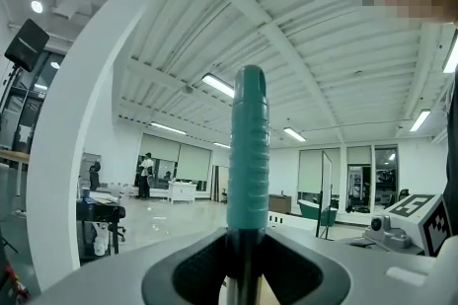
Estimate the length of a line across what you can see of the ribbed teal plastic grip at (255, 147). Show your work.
Physical size ≈ 2.2 cm
Edge pixels: (231, 146), (269, 148)
Size in pixels = sqrt((269 - 231)^2 + (148 - 146)^2) = 38 px
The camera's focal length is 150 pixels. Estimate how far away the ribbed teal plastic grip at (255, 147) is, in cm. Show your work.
Depth = focal length * physical size / size in pixels = 150 * 2.2 / 38 = 8.7 cm
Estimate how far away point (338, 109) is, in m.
2.886
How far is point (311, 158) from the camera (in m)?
5.117
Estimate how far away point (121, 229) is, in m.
2.077
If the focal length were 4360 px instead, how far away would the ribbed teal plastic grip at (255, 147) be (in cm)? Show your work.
Depth = focal length * physical size / size in pixels = 4360 * 2.2 / 38 = 252.4 cm
